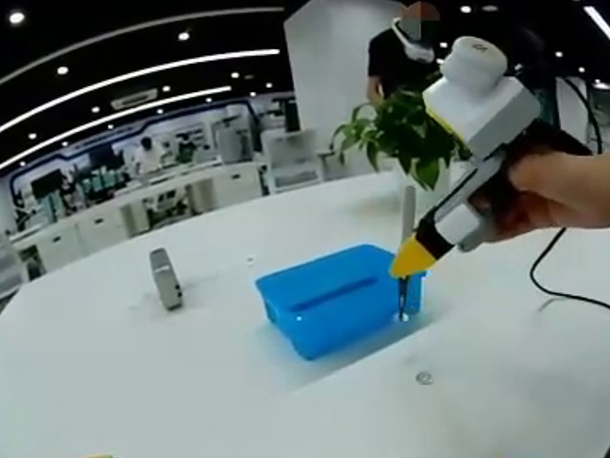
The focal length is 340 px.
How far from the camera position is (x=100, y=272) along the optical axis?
721mm

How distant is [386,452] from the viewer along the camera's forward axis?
0.20m

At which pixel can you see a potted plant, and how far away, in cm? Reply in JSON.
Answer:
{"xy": [407, 135], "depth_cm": 70.4}

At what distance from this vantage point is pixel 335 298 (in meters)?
0.42

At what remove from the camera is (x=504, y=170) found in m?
0.20

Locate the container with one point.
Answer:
[326, 307]

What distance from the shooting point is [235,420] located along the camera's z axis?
0.25 metres

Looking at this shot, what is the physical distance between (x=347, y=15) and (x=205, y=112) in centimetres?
310.8

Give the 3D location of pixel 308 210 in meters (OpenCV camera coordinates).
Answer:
(0.011, -0.049, 0.894)

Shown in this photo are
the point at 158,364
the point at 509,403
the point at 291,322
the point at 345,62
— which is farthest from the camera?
the point at 345,62

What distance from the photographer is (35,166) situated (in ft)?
14.30

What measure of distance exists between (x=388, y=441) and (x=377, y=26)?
3053 mm

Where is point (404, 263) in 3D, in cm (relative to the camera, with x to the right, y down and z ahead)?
(7.8, 2.5, 25.6)

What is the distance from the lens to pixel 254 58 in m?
4.91

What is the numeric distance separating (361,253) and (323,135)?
10.574ft

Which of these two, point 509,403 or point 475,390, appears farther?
point 475,390

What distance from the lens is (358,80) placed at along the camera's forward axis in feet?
9.26

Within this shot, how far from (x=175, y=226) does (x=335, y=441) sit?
0.92m

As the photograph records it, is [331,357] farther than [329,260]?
No
